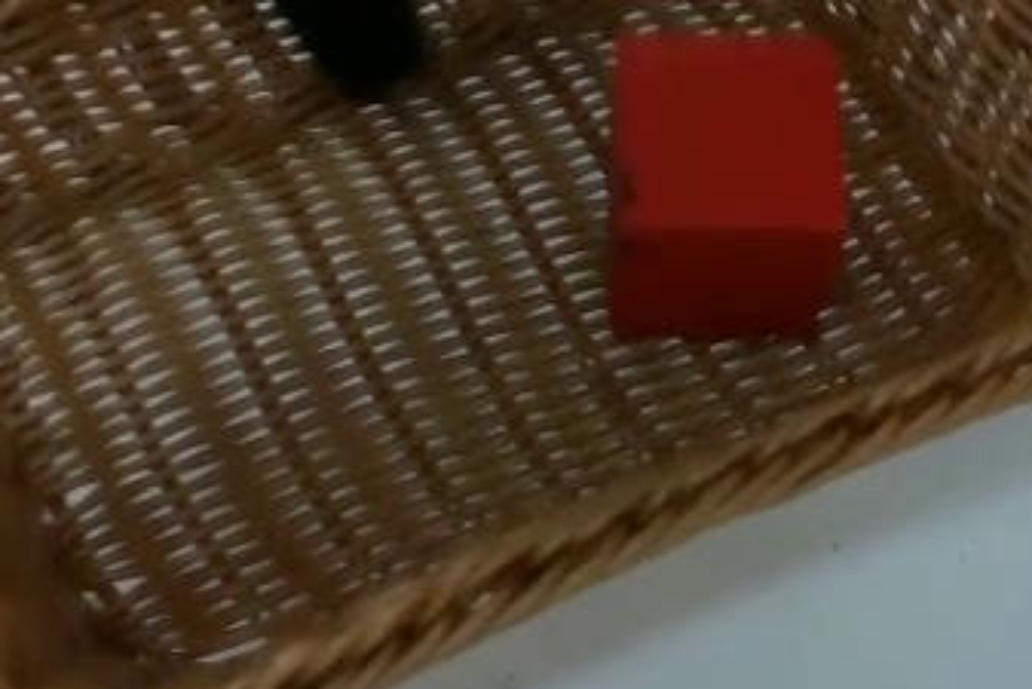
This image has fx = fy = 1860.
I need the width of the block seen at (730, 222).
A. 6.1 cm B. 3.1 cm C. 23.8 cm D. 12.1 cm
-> A
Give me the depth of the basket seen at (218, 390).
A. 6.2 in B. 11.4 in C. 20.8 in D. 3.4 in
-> C
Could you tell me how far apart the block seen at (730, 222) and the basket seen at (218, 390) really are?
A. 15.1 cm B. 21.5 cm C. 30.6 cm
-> A
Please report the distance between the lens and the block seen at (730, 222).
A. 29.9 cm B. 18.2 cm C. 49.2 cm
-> C
